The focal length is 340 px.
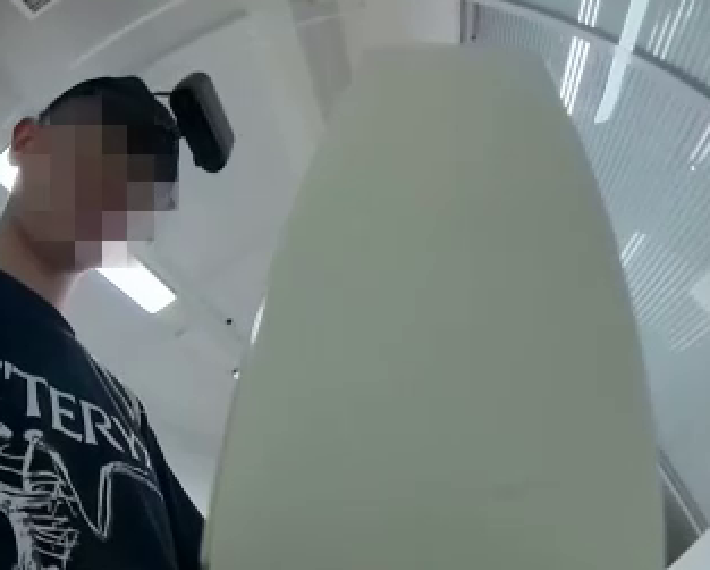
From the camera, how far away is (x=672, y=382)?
33.34 inches

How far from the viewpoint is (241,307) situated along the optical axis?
115.85 inches

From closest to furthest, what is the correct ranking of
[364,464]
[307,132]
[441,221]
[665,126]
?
[364,464]
[441,221]
[665,126]
[307,132]

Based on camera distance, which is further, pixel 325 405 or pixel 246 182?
pixel 246 182

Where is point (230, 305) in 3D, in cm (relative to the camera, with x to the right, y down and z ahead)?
(-104.0, 13.9, 289.2)

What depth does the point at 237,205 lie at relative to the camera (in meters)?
2.50

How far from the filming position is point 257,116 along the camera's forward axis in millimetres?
2240

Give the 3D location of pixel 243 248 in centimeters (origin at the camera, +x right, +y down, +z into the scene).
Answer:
(-83.9, -29.2, 269.3)

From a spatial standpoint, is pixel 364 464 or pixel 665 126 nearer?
pixel 364 464

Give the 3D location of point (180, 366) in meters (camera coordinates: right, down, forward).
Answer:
(-1.608, 0.660, 2.985)

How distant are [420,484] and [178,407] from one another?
3.81 m

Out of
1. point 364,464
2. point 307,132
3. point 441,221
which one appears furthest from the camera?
point 307,132

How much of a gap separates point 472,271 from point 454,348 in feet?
0.06

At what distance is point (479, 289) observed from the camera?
0.07 m

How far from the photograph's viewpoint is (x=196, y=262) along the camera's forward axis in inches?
102.19

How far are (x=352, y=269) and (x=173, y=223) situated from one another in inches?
105.02

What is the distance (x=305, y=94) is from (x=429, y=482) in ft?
8.46

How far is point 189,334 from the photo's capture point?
2877mm

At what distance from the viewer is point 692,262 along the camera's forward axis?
0.70 metres

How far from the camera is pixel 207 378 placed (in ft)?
10.38

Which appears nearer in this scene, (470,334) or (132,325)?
(470,334)

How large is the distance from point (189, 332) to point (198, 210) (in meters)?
1.05
